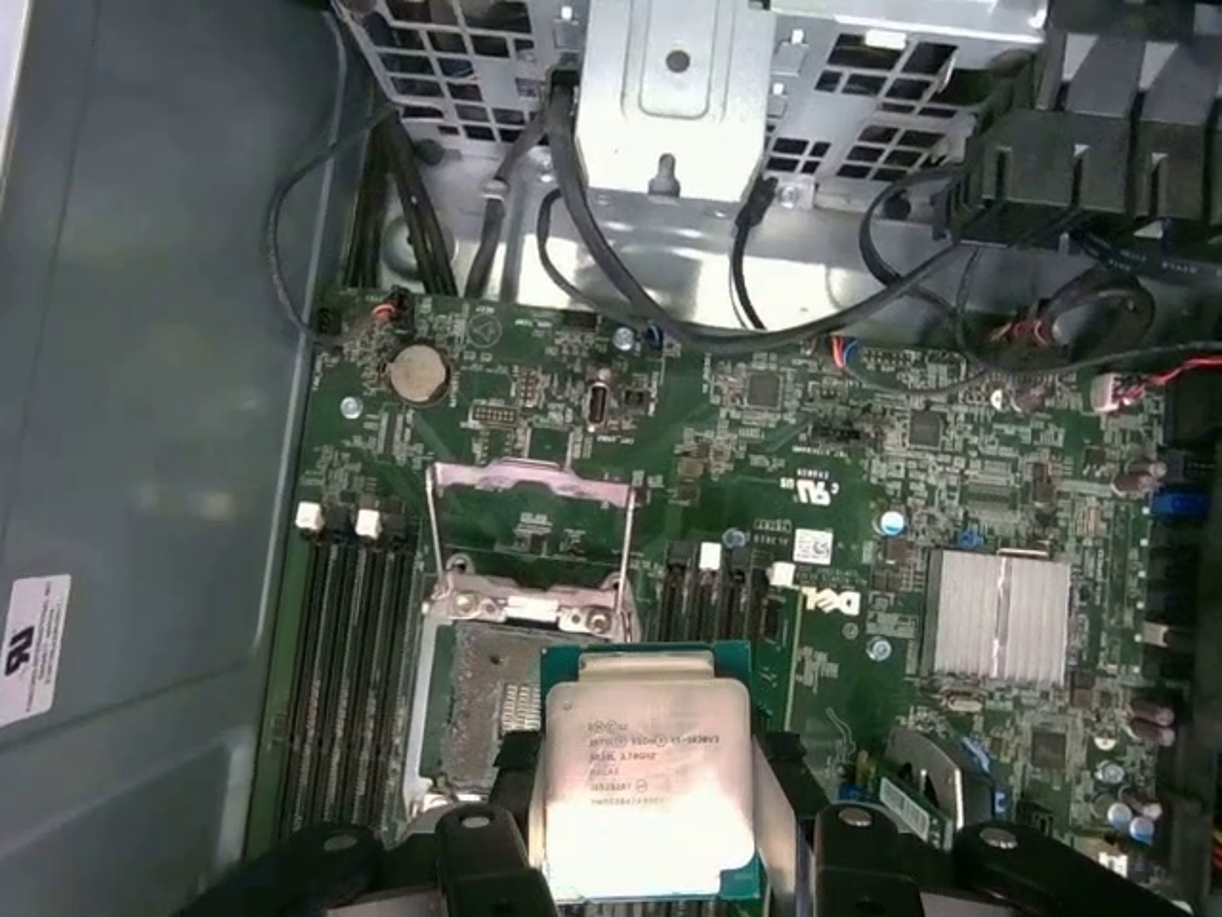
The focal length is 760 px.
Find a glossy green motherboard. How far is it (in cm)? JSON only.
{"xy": [802, 409], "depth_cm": 26.9}
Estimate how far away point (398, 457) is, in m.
0.270
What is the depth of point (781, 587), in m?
0.249
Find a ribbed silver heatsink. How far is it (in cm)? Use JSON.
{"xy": [997, 616], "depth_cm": 25.2}
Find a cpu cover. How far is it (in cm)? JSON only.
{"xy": [589, 488], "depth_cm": 26.4}
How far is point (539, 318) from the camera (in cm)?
27.4
